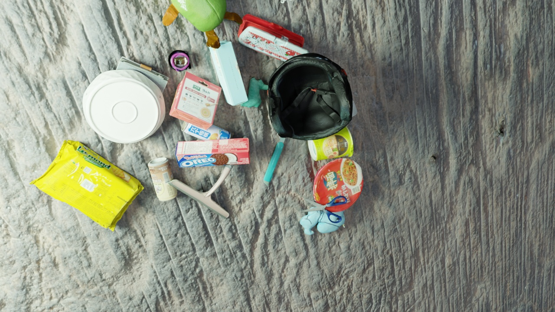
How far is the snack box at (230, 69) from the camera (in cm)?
111.9
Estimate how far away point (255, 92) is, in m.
1.173
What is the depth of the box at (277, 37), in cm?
113.2
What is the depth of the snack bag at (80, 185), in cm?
106.9
